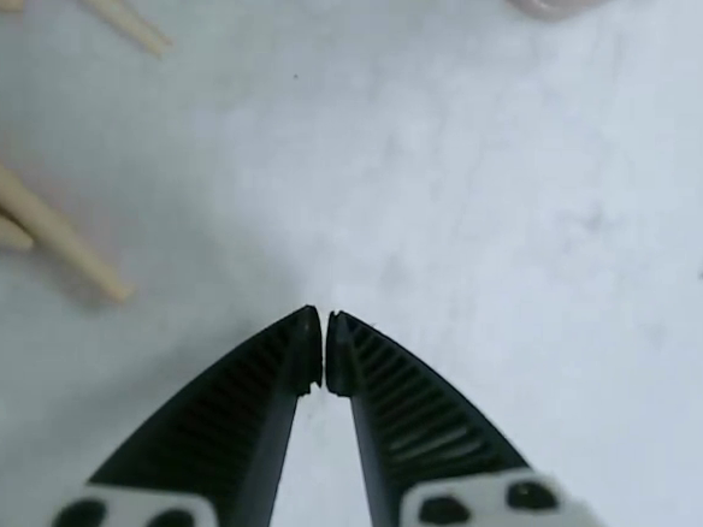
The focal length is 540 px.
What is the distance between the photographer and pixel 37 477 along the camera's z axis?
14.3cm

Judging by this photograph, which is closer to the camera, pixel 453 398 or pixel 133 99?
pixel 453 398

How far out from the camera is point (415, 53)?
17.2 cm

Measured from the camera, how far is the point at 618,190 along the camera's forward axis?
20.1cm

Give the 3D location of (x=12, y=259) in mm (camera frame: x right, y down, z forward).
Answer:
(-85, -1, 139)

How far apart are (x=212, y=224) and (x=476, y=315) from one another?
0.092 metres

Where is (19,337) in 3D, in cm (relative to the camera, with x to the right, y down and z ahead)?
(-8.4, 1.9, 14.0)

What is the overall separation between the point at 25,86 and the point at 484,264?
14.2 centimetres

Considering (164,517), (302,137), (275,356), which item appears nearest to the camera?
(164,517)

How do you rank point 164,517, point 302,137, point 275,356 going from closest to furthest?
point 164,517, point 275,356, point 302,137

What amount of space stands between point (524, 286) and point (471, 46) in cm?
8.3

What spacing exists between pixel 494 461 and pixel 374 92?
0.389 ft

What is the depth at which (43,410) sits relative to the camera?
0.142m

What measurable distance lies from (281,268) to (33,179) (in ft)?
0.221

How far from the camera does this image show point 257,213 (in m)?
0.158

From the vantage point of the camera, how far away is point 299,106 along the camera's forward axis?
16.1 centimetres

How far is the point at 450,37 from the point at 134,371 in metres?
0.140

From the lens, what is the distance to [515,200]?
0.187 meters

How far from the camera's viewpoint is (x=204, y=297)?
0.154 metres

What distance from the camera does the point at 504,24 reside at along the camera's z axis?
7.18 inches

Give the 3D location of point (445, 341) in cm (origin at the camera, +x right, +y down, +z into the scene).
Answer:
(3.2, 2.6, 18.0)

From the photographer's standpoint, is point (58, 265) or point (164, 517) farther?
point (58, 265)
